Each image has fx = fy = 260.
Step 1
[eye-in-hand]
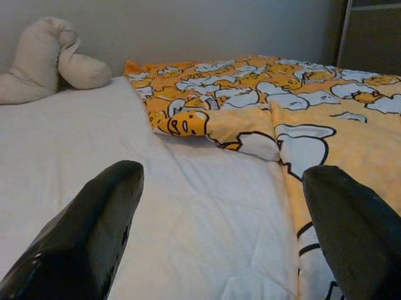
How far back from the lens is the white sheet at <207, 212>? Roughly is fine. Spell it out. Thirty-eight centimetres.
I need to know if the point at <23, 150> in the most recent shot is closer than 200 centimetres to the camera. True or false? True.
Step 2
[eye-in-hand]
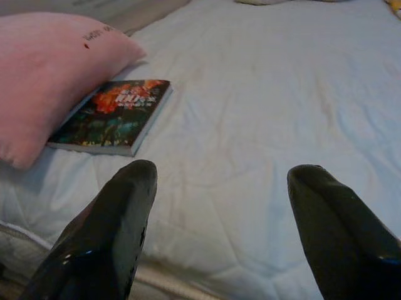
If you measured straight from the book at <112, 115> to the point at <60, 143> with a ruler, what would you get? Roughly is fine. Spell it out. Nine centimetres.
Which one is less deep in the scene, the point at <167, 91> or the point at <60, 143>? The point at <60, 143>.
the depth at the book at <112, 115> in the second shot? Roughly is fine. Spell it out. Forty-four centimetres.
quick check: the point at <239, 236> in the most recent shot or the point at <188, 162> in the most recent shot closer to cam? The point at <239, 236> in the most recent shot.
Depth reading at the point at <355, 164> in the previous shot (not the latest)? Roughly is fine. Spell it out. Forty-one centimetres.
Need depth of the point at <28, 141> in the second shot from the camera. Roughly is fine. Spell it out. Thirty-eight centimetres.
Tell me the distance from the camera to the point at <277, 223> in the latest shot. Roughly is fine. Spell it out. Twenty-nine centimetres.
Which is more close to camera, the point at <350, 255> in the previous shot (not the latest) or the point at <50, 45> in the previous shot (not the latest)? The point at <350, 255> in the previous shot (not the latest).
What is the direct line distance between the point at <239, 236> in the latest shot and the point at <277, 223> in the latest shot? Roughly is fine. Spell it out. Five centimetres.
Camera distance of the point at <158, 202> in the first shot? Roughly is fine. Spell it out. Forty-two centimetres.
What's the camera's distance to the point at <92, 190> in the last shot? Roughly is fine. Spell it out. Thirty-five centimetres.
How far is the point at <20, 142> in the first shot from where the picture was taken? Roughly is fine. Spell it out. Seventy centimetres.
